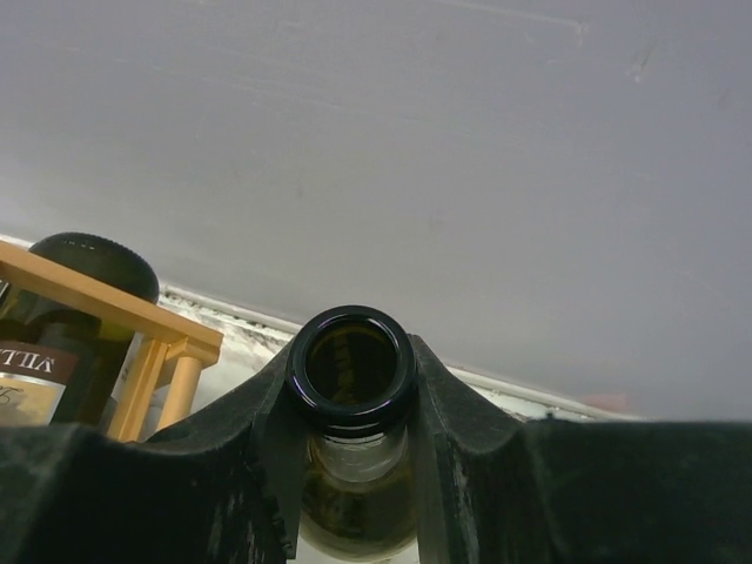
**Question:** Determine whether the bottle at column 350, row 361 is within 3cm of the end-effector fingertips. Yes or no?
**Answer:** yes

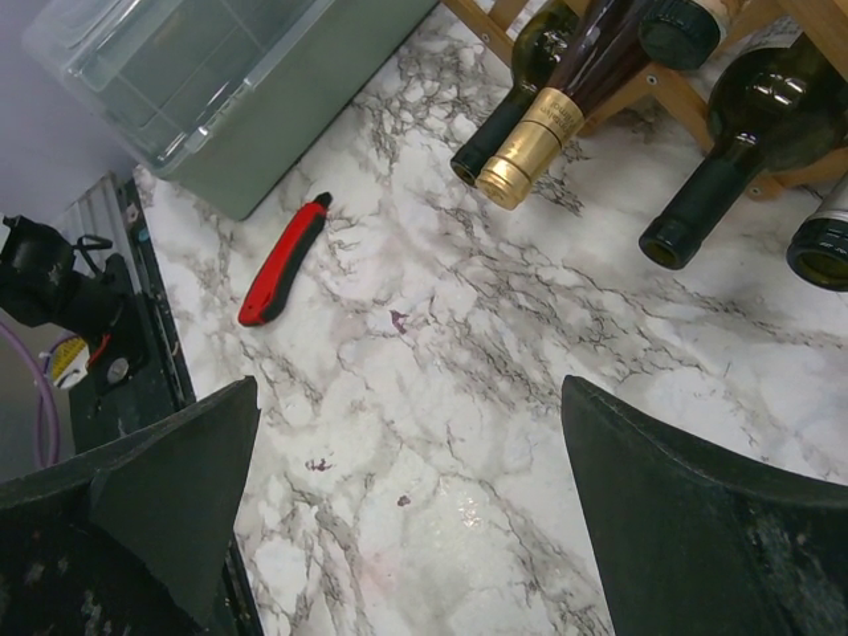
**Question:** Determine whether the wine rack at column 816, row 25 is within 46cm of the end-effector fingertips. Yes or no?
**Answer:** yes

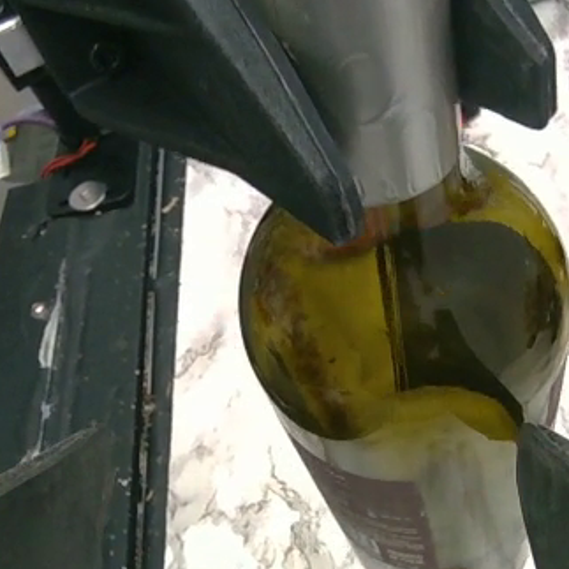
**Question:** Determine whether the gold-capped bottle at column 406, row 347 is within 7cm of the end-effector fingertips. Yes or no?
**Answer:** yes

